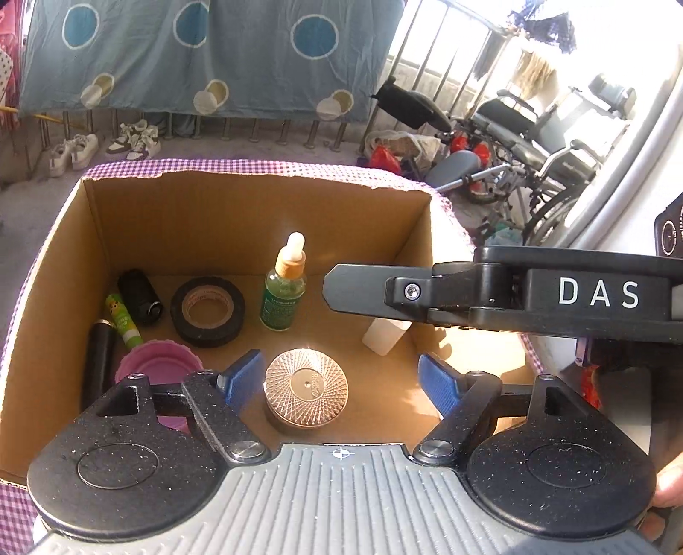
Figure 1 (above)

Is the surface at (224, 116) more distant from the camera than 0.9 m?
yes
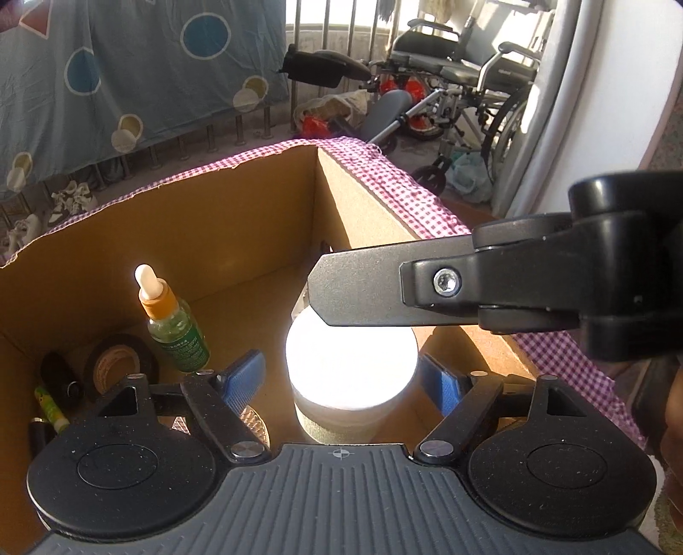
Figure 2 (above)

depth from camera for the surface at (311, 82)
0.96 m
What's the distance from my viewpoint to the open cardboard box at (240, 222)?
0.23 m
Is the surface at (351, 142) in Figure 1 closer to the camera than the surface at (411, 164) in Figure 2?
no
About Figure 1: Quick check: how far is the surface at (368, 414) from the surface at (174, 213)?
0.24 m
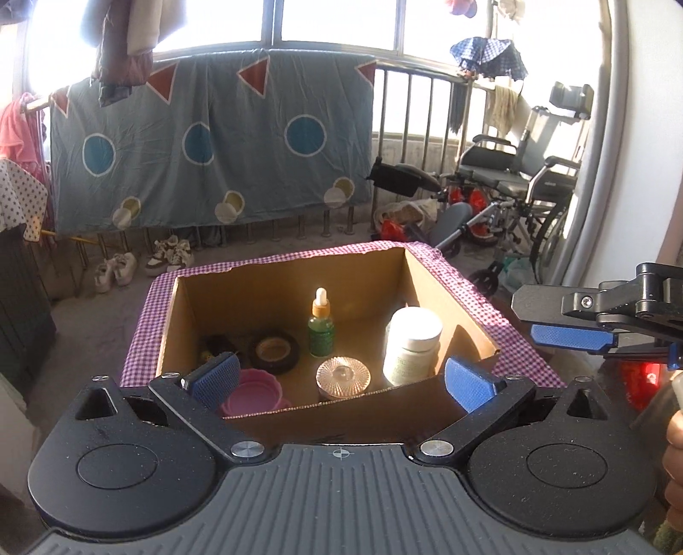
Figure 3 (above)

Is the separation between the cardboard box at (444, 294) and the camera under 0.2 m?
no
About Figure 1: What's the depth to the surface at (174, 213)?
0.24 m
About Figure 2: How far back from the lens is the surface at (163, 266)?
0.22 m
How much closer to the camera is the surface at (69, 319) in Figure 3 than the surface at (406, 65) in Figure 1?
0.25 m
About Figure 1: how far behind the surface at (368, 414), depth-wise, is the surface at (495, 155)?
0.99 m
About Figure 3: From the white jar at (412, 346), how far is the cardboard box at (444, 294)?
0.09 m
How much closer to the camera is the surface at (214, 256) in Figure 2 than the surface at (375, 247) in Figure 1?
0.09 m
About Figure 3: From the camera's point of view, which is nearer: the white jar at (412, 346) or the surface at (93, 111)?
the white jar at (412, 346)
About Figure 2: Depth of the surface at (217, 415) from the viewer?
0.08 m
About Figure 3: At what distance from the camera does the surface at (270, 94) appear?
1.28 m
